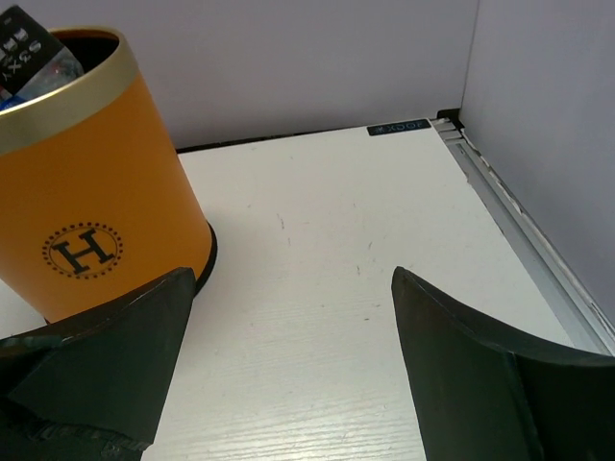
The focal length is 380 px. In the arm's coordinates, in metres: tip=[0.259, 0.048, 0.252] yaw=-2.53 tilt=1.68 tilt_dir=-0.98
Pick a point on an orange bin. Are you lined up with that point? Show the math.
Orange bin: pixel (101, 211)
Going straight down, the gripper lands at: (339, 458)
Gap right in the picture ~ -0.190 m
Gap up in the picture ~ 0.156 m
Picture right, in the arm's axes = (cos(yaw), sin(yaw)) = (cos(-2.53), sin(-2.53)) = (-0.819, -0.574)
Picture up, in the arm's axes = (-sin(yaw), cos(yaw)) = (0.574, -0.819)
Move = gap right * picture right + gap up * picture up = -0.190 * (-0.819, -0.574) + 0.156 * (0.574, -0.819) = (0.245, -0.019) m
New position = tip + move = (0.259, 0.048) + (0.245, -0.019) = (0.504, 0.029) m
Length of the move = sqrt(0.245**2 + (-0.019)**2) = 0.246 m
Lined up (within 0.02 m)? 0.246 >= 0.02, so no
